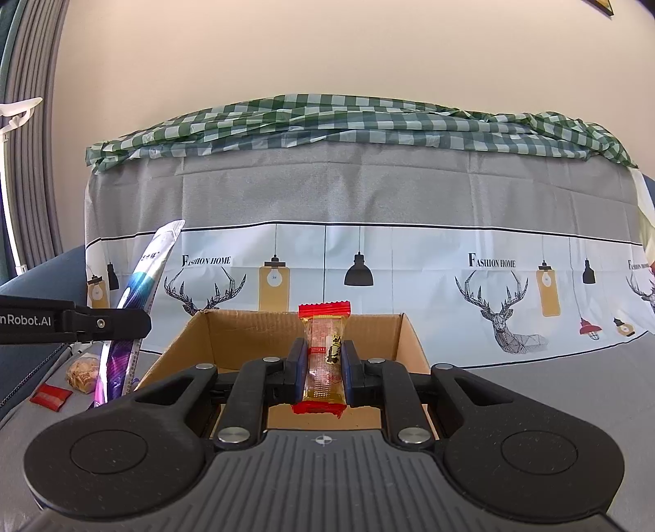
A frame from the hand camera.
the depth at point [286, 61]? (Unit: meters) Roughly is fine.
0.68 m.
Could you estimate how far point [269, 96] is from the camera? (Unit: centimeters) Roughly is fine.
71 cm.
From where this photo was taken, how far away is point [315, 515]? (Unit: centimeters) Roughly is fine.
4 cm.
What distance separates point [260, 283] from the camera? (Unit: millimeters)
610 mm.
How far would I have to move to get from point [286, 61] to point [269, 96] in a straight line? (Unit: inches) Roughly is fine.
5 in.
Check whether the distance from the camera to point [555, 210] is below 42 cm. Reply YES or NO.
NO.
